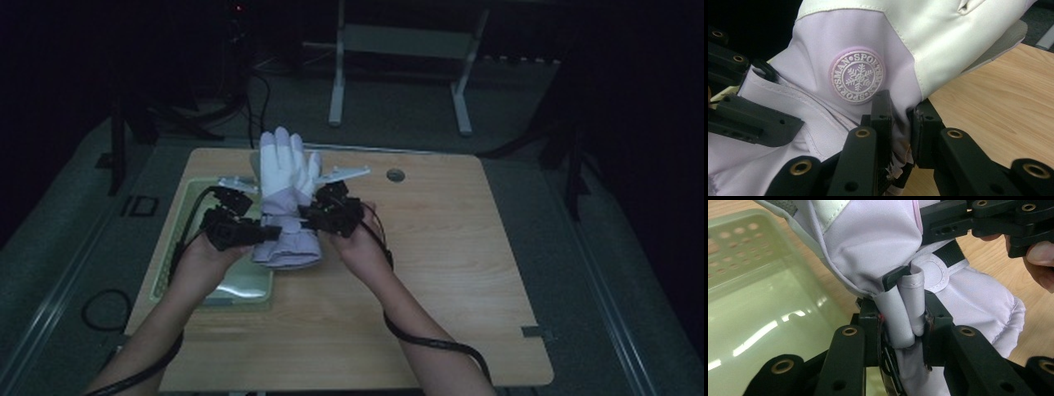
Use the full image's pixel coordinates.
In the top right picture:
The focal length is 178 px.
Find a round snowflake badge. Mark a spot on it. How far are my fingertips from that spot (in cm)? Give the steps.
Where the fingertips would meet: at (894, 108), depth ≈ 11.2 cm
Round snowflake badge: at (857, 76), depth ≈ 8.9 cm
Ahead = object depth − fingertip depth = 8.9 − 11.2 = -2.3 cm
Right of the fingertips ≈ -2.0 cm
Down from the fingertips ≈ -1.7 cm
Straight-line distance = √(ahead² + right² + down²) = √((-2.3)² + (-2.0)² + (-1.7)²) = 3.5 cm
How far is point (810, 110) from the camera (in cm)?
9.3
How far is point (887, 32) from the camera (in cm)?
8.4
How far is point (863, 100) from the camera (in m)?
0.097
